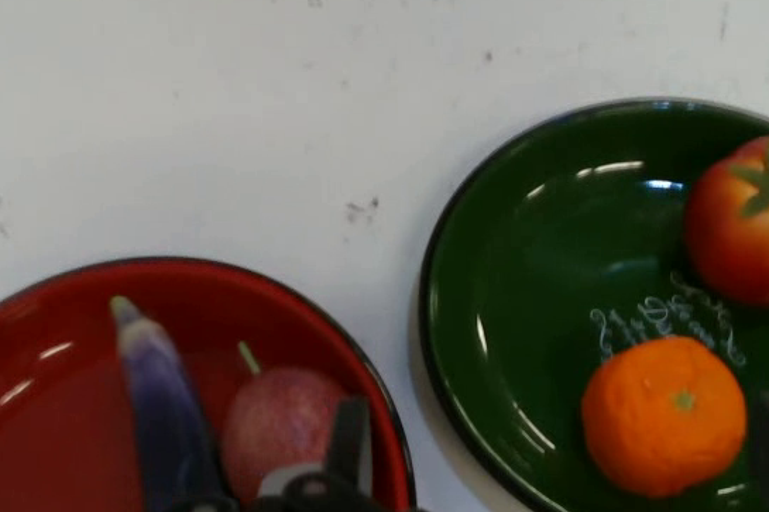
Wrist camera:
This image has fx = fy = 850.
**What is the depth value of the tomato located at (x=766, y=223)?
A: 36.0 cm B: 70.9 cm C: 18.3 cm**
A

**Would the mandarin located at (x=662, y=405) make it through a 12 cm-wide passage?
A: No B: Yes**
B

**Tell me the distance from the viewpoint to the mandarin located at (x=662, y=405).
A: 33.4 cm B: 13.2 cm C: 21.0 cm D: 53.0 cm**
A

